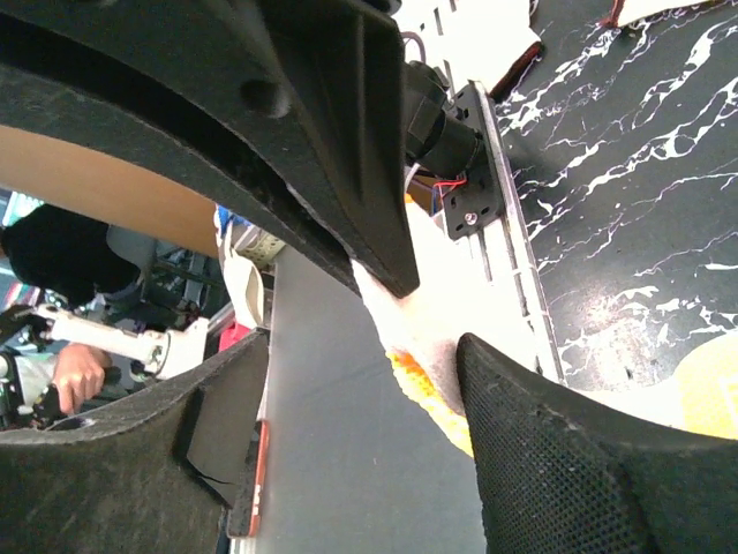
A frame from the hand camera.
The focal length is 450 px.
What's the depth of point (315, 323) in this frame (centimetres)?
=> 69.1 cm
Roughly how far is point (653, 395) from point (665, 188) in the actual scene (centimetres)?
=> 15.3 cm
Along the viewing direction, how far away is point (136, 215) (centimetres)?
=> 126.1 cm
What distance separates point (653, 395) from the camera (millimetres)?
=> 298 mm
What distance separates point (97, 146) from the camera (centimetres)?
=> 9.5 cm
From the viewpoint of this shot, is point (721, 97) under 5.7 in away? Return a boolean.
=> false
